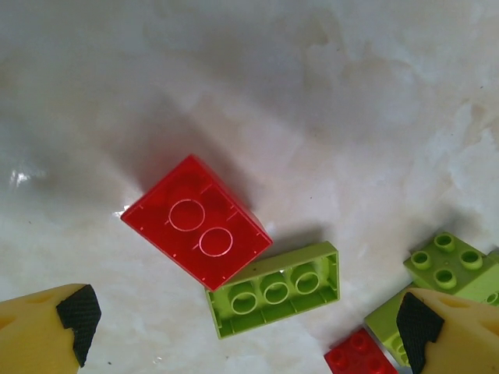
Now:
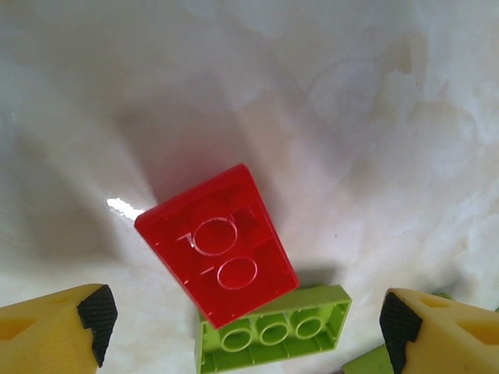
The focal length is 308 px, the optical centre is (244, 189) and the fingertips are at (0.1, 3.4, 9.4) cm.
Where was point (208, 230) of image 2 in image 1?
[181, 210]
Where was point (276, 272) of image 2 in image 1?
[249, 236]
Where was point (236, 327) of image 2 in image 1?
[240, 292]
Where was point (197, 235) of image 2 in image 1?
[172, 216]
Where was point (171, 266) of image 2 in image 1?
[158, 244]
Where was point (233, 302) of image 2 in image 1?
[221, 267]
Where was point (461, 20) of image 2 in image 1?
out of view
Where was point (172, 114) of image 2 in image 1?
[138, 129]
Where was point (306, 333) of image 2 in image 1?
[307, 289]
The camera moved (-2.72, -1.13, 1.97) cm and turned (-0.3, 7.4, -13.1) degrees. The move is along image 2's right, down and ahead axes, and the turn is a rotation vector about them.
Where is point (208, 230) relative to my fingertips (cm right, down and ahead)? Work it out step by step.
Match in image 1: (181, 210)
Lens distortion: small
With the camera's turn undone = (181, 210) rotated by (0.3, -7.4, 13.1) degrees = (135, 189)
Shift in x = 135 - 208 = -73 px
Pixels from centre = 135 - 244 = -109 px
Depth = (focal length · move right - pixels from centre · move ahead) / shift = (308 · (-2.72) - (-109) · 1.97) / (-73) = (-837.76 - (-214.73)) / (-73) = -623.03 / (-73) = 8.5 cm
Right of the camera = (x - centre x) · depth / focal length = (208 - 244) · 8.5 / 308 = -1.0 cm
Down from the camera = (y - centre y) · depth / focal length = (230 - 189) · 8.5 / 308 = 1.1 cm
From the fingertips = (right, down, depth) - fingertips = (-1.0, 1.1, 8.5) - (0.1, 3.4, 9.4) = (-1.1, -2.3, -0.9) cm
If I closed now, would that point be between the fingertips? no
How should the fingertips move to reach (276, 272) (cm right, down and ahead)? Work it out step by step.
Match in image 1: (249, 236)
Lens distortion: small
With the camera's turn undone = (249, 236) rotated by (0.3, -7.4, 13.1) degrees = (199, 230)
Shift in x = 199 - 276 = -77 px
Pixels from centre = 199 - 244 = -45 px
Depth = (focal length · move right - pixels from centre · move ahead) / shift = (308 · (-2.72) - (-45) · 1.97) / (-77) = (-837.76 - (-88.65)) / (-77) = -749.11 / (-77) = 9.7 cm
Right of the camera = (x - centre x) · depth / focal length = (276 - 244) · 9.7 / 308 = 1.0 cm
Down from the camera = (y - centre y) · depth / focal length = (272 - 189) · 9.7 / 308 = 2.6 cm
From the fingertips = (right, down, depth) - fingertips = (1.0, 2.6, 9.7) - (0.1, 3.4, 9.4) = (0.9, -0.8, 0.3) cm
If I closed now, would that point be between the fingertips? maybe
